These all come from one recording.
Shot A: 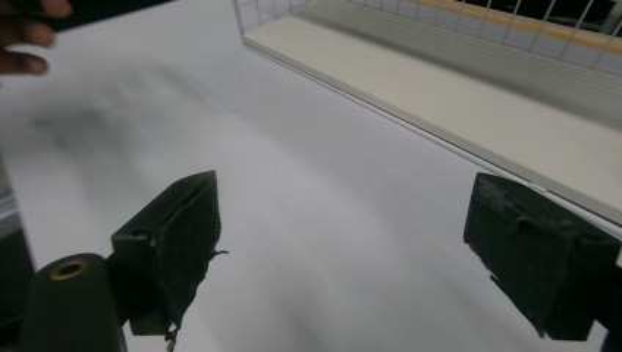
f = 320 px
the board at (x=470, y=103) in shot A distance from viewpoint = 25.9 cm.
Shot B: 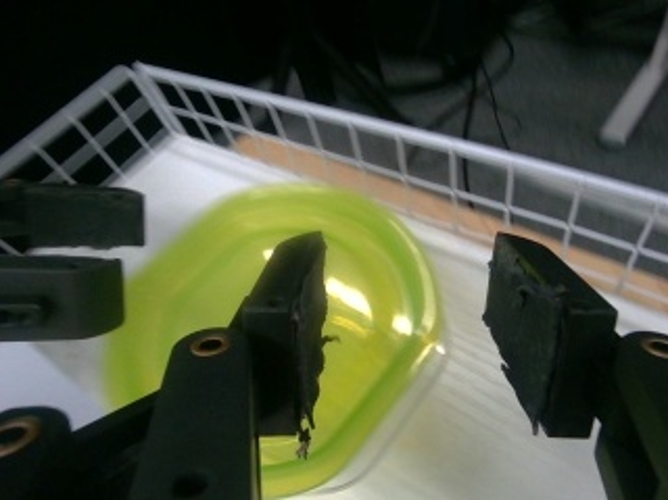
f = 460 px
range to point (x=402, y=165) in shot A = 23.5 cm.
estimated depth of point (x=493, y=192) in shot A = 8.0 cm.
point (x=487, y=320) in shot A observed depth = 15.8 cm.
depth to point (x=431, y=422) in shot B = 17.1 cm.
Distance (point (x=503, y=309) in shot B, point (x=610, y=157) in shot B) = 149.2 cm.
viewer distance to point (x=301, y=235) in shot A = 19.9 cm.
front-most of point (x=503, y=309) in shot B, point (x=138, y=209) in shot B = Point (x=503, y=309) in shot B.
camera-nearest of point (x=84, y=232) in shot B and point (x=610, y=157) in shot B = Point (x=84, y=232) in shot B.
